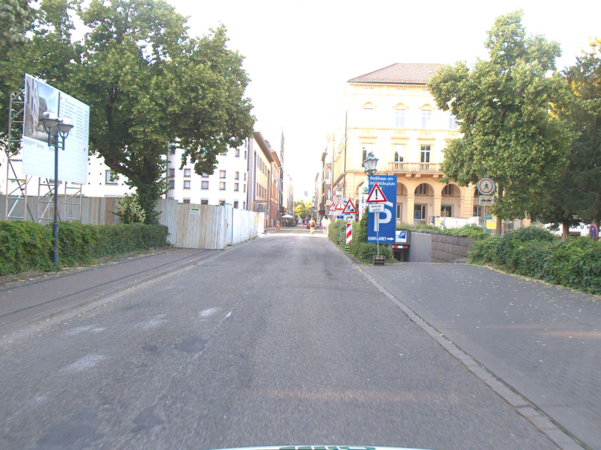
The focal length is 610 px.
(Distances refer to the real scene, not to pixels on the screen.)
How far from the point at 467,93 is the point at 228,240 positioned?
15.9 metres

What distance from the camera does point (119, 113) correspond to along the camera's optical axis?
26.2 metres

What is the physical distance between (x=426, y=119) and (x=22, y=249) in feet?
215

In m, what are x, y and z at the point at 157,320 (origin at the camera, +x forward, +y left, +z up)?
(9.34, 2.21, -1.40)

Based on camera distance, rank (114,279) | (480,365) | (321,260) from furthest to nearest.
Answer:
(321,260) > (114,279) > (480,365)

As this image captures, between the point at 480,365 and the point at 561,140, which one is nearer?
the point at 480,365

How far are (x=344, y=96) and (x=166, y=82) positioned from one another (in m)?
58.6

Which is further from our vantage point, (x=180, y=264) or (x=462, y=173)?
(x=462, y=173)

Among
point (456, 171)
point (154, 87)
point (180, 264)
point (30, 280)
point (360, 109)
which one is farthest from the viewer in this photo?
point (360, 109)

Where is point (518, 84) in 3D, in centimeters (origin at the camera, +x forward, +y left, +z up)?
(3314, -1188, 731)

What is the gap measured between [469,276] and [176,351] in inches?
476

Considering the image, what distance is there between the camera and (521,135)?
113 ft

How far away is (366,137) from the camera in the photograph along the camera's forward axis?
241ft

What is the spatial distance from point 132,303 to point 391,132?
64.7m

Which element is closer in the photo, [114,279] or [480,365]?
[480,365]

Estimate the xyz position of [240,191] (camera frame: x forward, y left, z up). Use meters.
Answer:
(67.95, 6.77, 3.64)

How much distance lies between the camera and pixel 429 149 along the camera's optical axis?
73661 mm

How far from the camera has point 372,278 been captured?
689 inches

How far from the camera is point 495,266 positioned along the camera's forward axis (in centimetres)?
2074

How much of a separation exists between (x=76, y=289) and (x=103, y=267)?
4645 millimetres

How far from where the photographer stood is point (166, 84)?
2313cm

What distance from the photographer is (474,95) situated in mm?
35026

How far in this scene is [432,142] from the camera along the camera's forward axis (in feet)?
241
